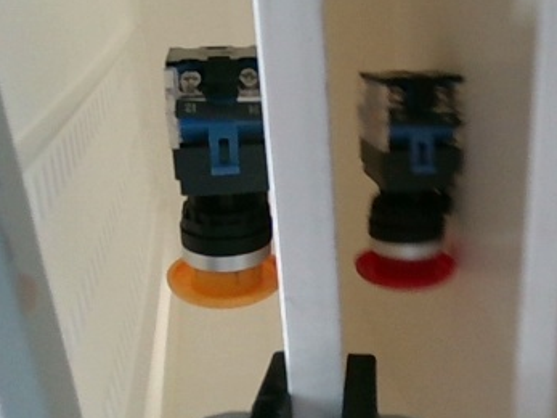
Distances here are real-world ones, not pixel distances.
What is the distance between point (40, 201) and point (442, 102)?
0.13 meters

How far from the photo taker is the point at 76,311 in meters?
0.19

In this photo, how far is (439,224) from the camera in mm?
225

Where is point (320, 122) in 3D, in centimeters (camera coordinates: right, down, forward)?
(0.8, -1.6, 11.4)

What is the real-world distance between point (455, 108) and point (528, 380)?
0.09 m

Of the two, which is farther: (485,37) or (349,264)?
(349,264)

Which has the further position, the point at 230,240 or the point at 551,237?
the point at 230,240

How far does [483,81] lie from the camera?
0.606 ft

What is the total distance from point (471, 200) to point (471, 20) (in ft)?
0.20

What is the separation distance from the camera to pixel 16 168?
0.459 ft

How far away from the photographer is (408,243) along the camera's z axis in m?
0.23

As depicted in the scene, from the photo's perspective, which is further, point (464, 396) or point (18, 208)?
point (464, 396)

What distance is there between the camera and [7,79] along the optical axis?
144 millimetres

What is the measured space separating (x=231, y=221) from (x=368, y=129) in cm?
5.9

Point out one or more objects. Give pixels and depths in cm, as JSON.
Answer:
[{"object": "red-capped push button", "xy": [406, 179], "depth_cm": 21.6}]

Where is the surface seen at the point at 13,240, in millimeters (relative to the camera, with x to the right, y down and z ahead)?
(-54, 6, 136)

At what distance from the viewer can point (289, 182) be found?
11.8cm

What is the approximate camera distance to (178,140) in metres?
0.21
